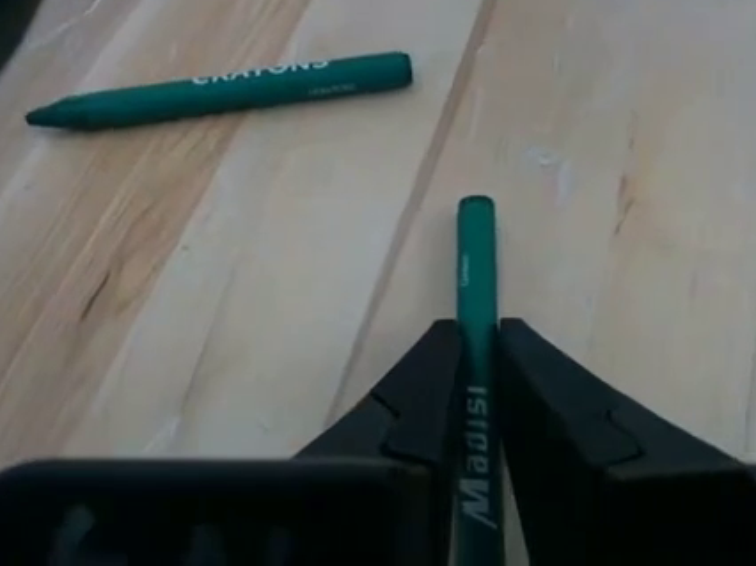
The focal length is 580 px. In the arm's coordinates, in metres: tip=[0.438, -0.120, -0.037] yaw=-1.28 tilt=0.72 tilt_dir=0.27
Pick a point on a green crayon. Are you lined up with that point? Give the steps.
Green crayon: at (472, 346)
Where the gripper would land if it went straight down: (482, 352)
Error right in the image ~ -0.004 m
Error up in the image ~ -0.006 m
Image right, in the arm's axes = (cos(yaw), sin(yaw)) = (cos(-1.28), sin(-1.28)) = (0.287, -0.958)
Image up, in the arm's axes = (-sin(yaw), cos(yaw)) = (0.958, 0.287)
Move = error right * image right + error up * image up = -0.004 * (0.287, -0.958) + (-0.006) * (0.958, 0.287) = (-0.007, 0.002) m
New position = tip + move = (0.438, -0.120) + (-0.007, 0.002) = (0.431, -0.118) m
Distance to move = sqrt((-0.007)**2 + 0.002**2) = 0.007 m
Lined up (within 0.02 m)? 0.007 < 0.02, so yes
